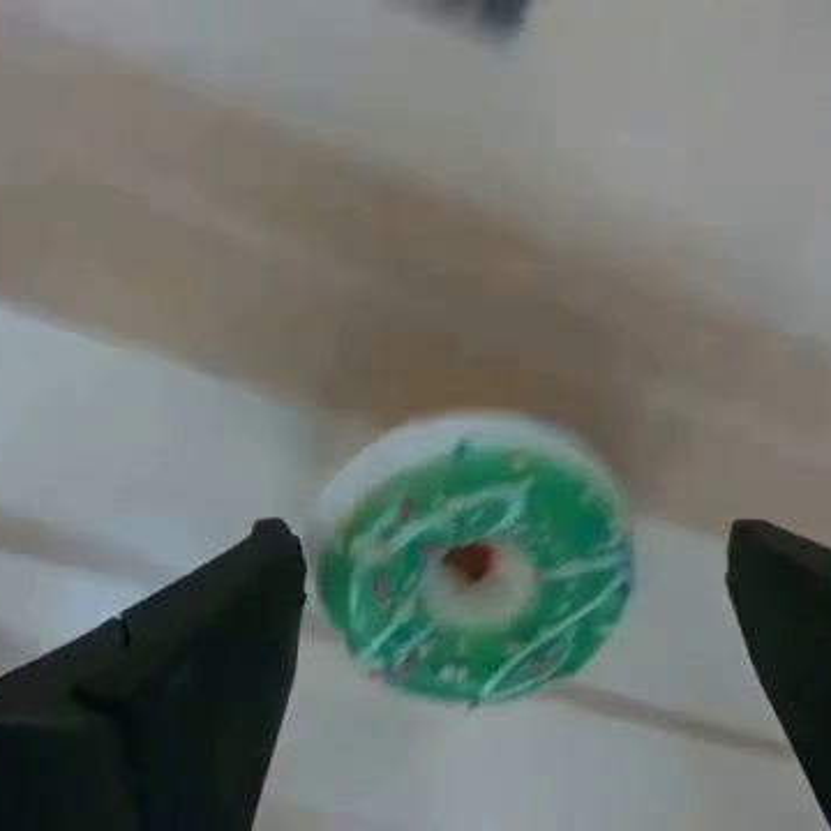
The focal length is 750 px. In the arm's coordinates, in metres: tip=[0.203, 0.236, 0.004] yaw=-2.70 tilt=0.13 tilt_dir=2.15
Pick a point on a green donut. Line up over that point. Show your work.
Green donut: at (474, 566)
Spot straight below the gripper: (525, 548)
Error right in the image: about -0.007 m
Error up in the image: about -0.003 m
Image right, in the arm's axes = (cos(yaw), sin(yaw)) = (cos(-2.70), sin(-2.70)) = (-0.904, -0.427)
Image up, in the arm's axes = (-sin(yaw), cos(yaw)) = (0.427, -0.904)
Move = error right * image right + error up * image up = -0.007 * (-0.904, -0.427) + (-0.003) * (0.427, -0.904) = (0.005, 0.006) m
Target = tip + move = (0.203, 0.236) + (0.005, 0.006) = (0.208, 0.242) m
Length of the move = sqrt(0.005^2 + 0.006^2) = 0.008 m
Lined up to begin with (within 0.02 m)? 0.008 < 0.02, so yes
